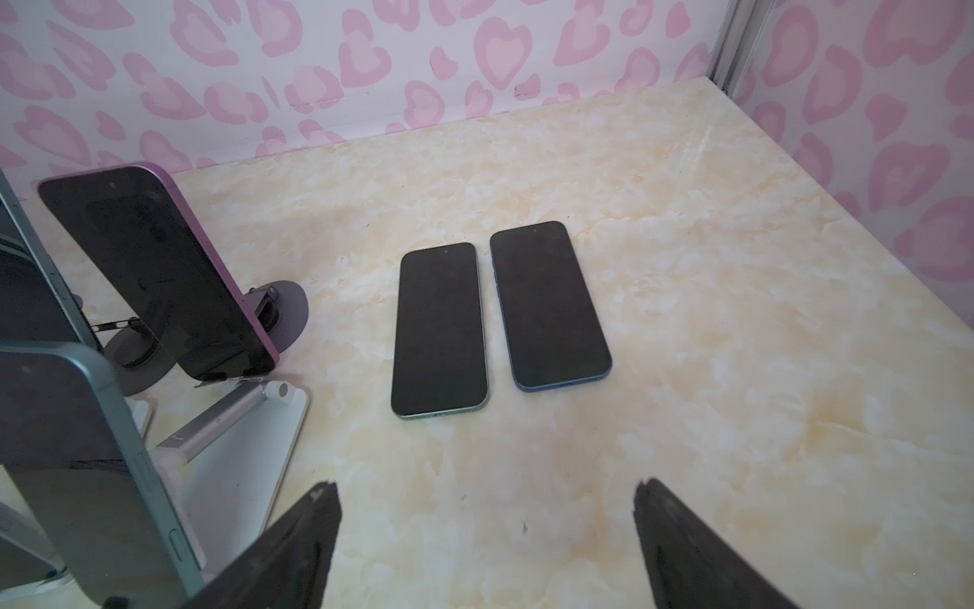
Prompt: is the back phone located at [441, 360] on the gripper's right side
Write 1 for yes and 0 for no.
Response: 0

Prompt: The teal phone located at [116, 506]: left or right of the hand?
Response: Left.

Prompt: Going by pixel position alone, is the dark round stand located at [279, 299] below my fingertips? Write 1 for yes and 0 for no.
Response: 0.

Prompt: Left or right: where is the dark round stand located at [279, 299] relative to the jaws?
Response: Left.

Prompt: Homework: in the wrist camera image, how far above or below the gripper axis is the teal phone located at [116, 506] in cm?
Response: Down: 5.2 centimeters.

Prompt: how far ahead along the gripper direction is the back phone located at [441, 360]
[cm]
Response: 14.9 centimeters.

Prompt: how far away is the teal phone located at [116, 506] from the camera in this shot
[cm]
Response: 14.8 centimeters.

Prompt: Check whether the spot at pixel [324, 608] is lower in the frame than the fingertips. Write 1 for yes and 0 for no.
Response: 1.

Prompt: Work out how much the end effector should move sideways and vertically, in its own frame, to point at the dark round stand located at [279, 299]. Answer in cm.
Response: Left: 18.8 centimeters; down: 5.0 centimeters.

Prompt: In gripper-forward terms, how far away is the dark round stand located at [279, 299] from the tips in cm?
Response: 22.7 centimeters.

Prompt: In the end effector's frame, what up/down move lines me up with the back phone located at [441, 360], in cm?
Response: Down: 6.1 centimeters.

